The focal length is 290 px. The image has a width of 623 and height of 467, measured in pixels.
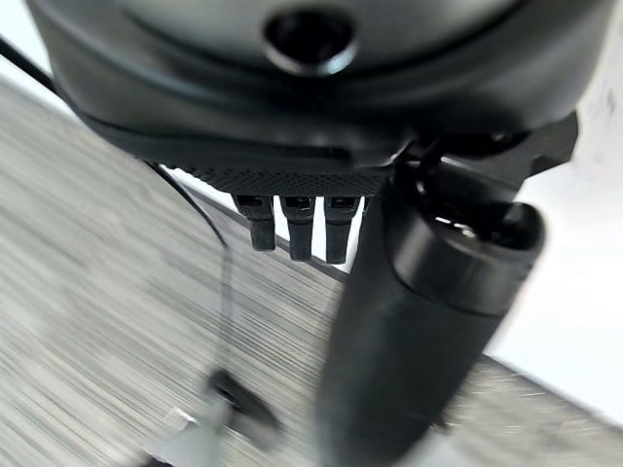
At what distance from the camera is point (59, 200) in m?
0.661

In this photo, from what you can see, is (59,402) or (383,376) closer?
(383,376)

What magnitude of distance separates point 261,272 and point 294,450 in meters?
0.347

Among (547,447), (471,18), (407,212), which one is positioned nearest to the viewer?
(471,18)

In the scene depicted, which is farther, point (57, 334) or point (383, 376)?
point (57, 334)

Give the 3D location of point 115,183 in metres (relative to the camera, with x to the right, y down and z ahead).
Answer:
(-0.464, -0.134, 0.653)

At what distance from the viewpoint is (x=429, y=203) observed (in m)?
0.064

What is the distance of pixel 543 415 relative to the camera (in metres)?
0.511

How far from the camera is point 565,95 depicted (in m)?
0.052

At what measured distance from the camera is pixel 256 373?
58.5cm

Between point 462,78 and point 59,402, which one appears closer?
point 462,78

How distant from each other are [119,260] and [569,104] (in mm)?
761

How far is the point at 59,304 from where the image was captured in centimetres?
64.6

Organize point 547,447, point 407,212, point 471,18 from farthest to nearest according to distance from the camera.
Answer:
1. point 547,447
2. point 407,212
3. point 471,18

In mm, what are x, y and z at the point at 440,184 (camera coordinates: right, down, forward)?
(24, -12, 61)

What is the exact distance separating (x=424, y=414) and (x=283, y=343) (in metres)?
0.526

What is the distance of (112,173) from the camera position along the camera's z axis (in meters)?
0.657

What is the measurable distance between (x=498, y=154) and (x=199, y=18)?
5.6 centimetres

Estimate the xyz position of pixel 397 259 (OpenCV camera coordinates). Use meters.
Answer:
(0.017, 0.003, 0.069)

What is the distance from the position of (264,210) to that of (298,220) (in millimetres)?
17

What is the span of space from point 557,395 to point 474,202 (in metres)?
0.644

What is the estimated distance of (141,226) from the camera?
2.093 ft

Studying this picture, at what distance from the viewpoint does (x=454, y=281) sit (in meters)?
0.065
